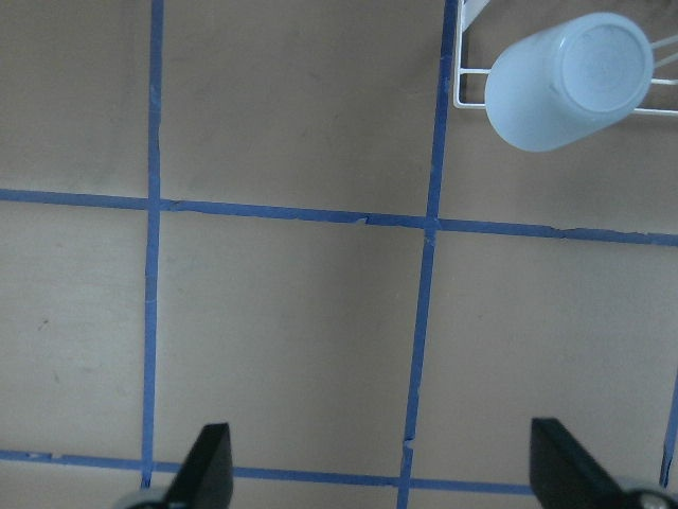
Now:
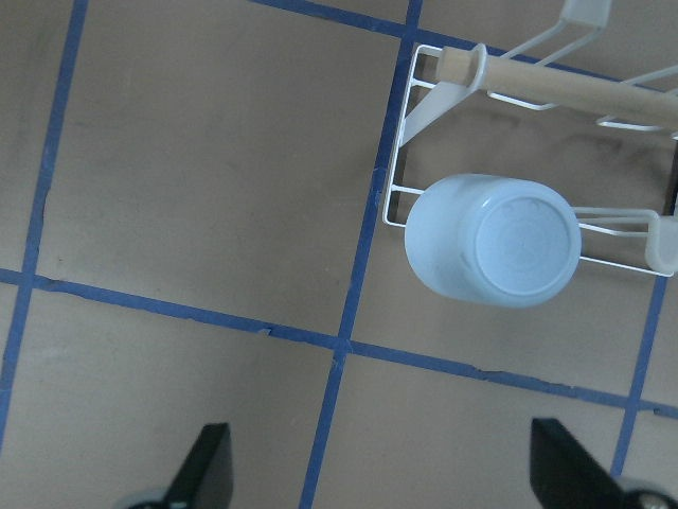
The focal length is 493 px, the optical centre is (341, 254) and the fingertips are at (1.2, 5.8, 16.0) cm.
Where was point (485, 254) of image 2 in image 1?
[571, 81]
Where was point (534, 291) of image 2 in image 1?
[617, 106]
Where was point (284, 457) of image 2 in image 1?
[393, 328]
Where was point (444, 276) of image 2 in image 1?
[530, 119]
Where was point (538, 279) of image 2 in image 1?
[620, 96]
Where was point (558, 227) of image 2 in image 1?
[632, 47]
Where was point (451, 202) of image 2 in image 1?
[530, 51]
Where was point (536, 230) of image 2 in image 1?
[613, 53]
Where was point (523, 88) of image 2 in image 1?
out of view
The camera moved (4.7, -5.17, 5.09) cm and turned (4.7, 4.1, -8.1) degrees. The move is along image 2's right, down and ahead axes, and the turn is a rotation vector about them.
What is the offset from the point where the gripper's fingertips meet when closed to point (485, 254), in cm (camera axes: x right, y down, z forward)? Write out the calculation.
Match in image 1: (571, 81)
Lens distortion: small
With the camera's turn undone = (571, 81) rotated by (-4.7, -4.1, 8.1) degrees = (543, 159)
Parallax in y = 159 - 254 = -95 px
Pixels from centre = 159 - 254 = -95 px
Depth = (focal length * move down - pixels from centre * move ahead) / parallax = (493 * (-5.17) - (-95) * 5.09) / (-95) = (-2548.81 - (-483.55)) / (-95) = -2065.26 / (-95) = 21.7 cm
Right of the camera = (x - centre x) * depth / focal length = (485 - 341) * 21.7 / 493 = 6.3 cm
Down from the camera = (y - centre y) * depth / focal length = (254 - 254) * 21.7 / 493 = 0.0 cm
Offset = (right, down, depth) - fingertips = (6.3, 0.0, 21.7) - (1.2, 5.8, 16.0) = (5.1, -5.8, 5.7) cm
Between the fingers? no
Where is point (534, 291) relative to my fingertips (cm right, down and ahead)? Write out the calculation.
Match in image 1: (617, 106)
Lens distortion: small
With the camera's turn undone = (617, 106) rotated by (-4.7, -4.1, 8.1) degrees = (582, 189)
Parallax in y = 189 - 291 = -102 px
Pixels from centre = 189 - 254 = -65 px
Depth = (focal length * move down - pixels from centre * move ahead) / parallax = (493 * (-5.17) - (-65) * 5.09) / (-102) = (-2548.81 - (-330.85)) / (-102) = -2217.96 / (-102) = 21.7 cm
Right of the camera = (x - centre x) * depth / focal length = (534 - 341) * 21.7 / 493 = 8.5 cm
Down from the camera = (y - centre y) * depth / focal length = (291 - 254) * 21.7 / 493 = 1.6 cm
Offset = (right, down, depth) - fingertips = (8.5, 1.6, 21.7) - (1.2, 5.8, 16.0) = (7.3, -4.2, 5.7) cm
Between the fingers? no
